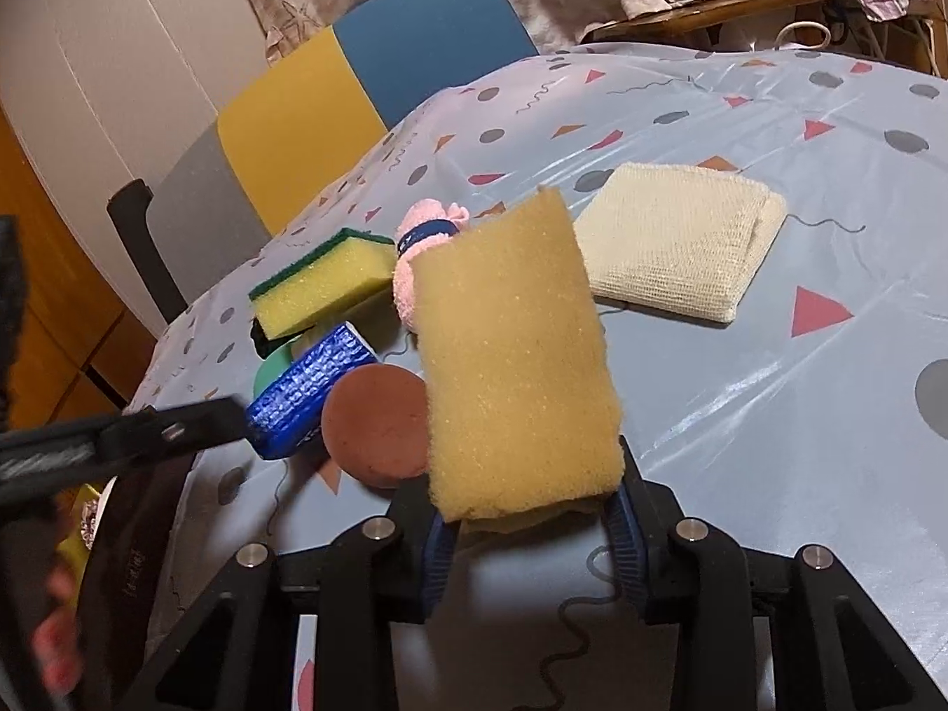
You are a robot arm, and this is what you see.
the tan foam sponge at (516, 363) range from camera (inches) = 3
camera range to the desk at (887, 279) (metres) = 0.12
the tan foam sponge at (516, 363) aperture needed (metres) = 0.04
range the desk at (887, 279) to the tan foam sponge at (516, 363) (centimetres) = 15
